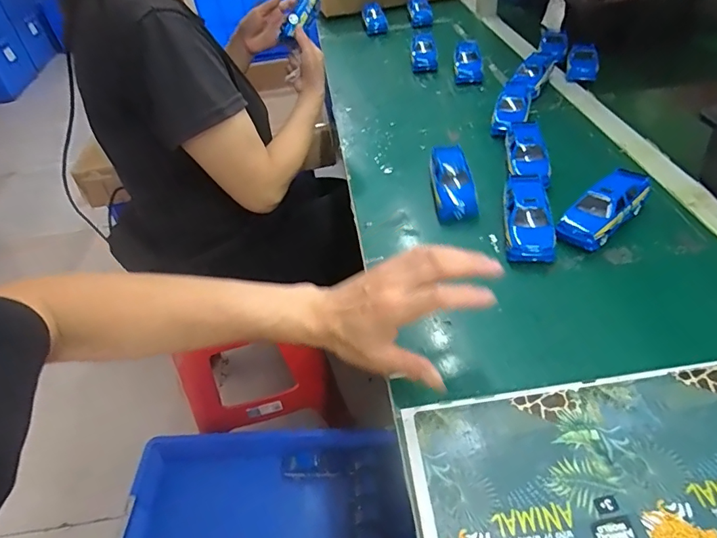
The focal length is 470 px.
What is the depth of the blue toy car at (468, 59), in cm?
92.5
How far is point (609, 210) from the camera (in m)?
0.53
